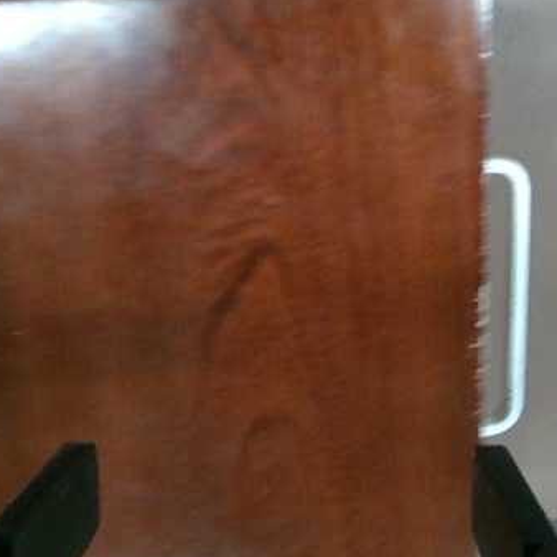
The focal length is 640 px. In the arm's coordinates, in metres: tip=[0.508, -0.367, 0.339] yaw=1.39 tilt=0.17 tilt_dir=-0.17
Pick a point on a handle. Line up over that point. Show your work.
Handle: pixel (519, 266)
Going straight down, the gripper lands at: (301, 296)
Offset right in the picture ≈ 0.168 m
Offset up in the picture ≈ -0.056 m, ignoring height (the point only appears above the landing spot because of the viewpoint)
Picture right, in the arm's axes = (cos(yaw), sin(yaw)) = (cos(1.39), sin(1.39)) = (0.180, 0.984)
Picture up, in the arm's axes = (-sin(yaw), cos(yaw)) = (-0.984, 0.180)
Move = offset right * picture right + offset up * picture up = 0.168 * (0.180, 0.984) + (-0.056) * (-0.984, 0.180) = (0.085, 0.155) m
Target = tip + move = (0.508, -0.367) + (0.085, 0.155) = (0.593, -0.212) m
Length of the move = sqrt(0.085^2 + 0.155^2) = 0.177 m
Lined up before moving (within 0.02 m)? 0.177 >= 0.02, so no
